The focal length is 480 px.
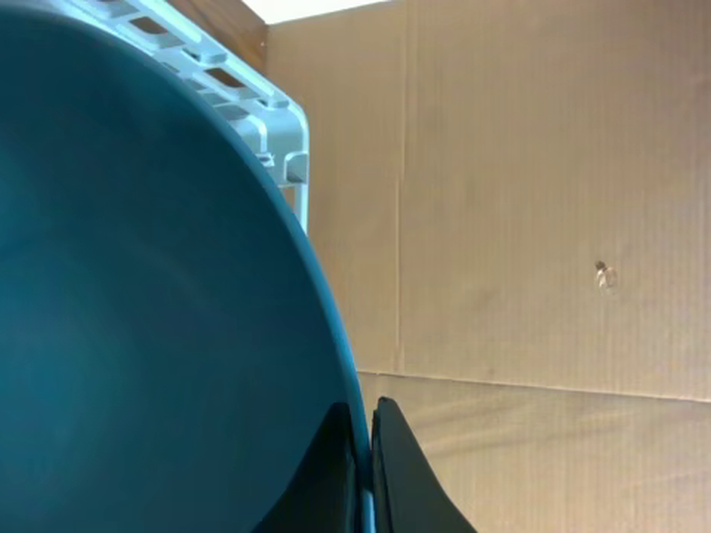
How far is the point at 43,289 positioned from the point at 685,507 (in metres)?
0.513

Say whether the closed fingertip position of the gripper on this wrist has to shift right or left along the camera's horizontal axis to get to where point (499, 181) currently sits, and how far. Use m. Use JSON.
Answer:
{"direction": "right", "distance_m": 0.145}

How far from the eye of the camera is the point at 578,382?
1.477ft

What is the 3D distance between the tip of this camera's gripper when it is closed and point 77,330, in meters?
0.090

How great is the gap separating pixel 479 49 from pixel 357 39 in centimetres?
13.9

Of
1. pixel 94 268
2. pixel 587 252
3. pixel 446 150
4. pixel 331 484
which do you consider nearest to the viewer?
pixel 331 484

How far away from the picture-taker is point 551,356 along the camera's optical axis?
459 mm

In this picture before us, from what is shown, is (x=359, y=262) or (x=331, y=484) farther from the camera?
(x=359, y=262)

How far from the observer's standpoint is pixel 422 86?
0.511 meters

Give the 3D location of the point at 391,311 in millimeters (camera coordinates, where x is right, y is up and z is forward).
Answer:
(39, -49, 518)

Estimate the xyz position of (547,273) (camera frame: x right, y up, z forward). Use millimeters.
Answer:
(184, -6, 462)

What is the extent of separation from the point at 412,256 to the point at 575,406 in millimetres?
212

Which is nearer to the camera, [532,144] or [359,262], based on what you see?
[532,144]

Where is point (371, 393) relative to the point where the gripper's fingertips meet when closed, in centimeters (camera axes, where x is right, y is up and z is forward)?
(1.8, -10.3, 42.9)

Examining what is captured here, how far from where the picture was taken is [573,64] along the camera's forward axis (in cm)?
45.7

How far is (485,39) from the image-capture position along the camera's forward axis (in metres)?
0.489

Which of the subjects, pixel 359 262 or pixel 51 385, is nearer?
pixel 51 385

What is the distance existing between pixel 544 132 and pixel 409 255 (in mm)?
179

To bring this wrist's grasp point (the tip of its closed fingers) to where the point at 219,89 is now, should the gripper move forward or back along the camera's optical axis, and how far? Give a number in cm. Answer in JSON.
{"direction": "forward", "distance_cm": 29.4}

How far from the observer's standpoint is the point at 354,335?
53.2 cm

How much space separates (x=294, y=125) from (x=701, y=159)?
364 mm

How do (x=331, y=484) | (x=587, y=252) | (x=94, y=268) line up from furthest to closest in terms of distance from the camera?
(x=587, y=252)
(x=94, y=268)
(x=331, y=484)

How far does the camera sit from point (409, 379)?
50.9cm

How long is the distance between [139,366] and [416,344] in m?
0.398

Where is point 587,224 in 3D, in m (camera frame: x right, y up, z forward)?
(0.217, 0.039, 0.449)

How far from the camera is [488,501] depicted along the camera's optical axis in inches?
18.81

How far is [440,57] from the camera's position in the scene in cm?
50.6
